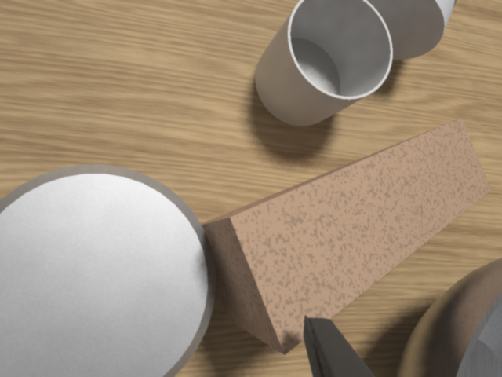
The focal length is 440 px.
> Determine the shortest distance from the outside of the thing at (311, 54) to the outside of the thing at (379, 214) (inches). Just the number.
1
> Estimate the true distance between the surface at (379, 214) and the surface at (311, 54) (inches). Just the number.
4
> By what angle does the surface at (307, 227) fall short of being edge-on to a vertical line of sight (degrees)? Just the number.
67
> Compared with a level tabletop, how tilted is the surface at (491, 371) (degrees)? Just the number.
0
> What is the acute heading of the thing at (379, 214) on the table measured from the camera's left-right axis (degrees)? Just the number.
23
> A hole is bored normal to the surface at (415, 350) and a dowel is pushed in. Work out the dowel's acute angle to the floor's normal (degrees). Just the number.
70
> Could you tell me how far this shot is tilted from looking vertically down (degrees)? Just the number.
19
